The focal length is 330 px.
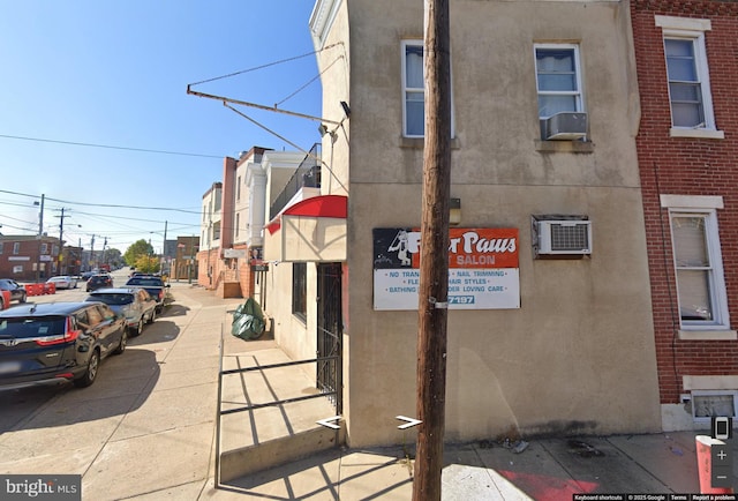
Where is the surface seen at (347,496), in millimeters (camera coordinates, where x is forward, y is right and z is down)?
(3559, -228, 2629)

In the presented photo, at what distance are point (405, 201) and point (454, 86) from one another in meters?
1.99

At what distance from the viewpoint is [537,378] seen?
15.7ft

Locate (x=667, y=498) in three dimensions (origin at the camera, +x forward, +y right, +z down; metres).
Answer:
(3.45, 3.09, 2.56)

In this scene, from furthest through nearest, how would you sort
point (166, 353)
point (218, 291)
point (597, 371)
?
point (218, 291) > point (166, 353) > point (597, 371)

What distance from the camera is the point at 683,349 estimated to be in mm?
4969

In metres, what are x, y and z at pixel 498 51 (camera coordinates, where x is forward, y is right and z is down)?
(5.21, 2.03, -3.11)

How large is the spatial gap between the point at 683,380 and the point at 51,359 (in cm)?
1044

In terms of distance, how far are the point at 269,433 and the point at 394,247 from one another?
2978mm

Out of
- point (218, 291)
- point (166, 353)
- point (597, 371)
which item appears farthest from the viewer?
point (218, 291)

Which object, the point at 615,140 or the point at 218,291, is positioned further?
the point at 218,291

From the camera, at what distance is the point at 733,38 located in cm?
564

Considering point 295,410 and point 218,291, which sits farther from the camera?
point 218,291

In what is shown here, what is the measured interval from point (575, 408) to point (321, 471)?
3.66 m

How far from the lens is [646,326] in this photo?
4.98 metres

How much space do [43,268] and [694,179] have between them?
235ft

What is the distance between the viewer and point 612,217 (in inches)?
201

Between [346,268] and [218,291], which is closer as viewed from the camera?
[346,268]

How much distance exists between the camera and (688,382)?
490 cm

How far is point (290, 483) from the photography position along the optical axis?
3.83 meters

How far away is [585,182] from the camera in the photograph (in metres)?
5.14

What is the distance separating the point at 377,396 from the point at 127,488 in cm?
303

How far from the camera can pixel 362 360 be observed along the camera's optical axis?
4.61m
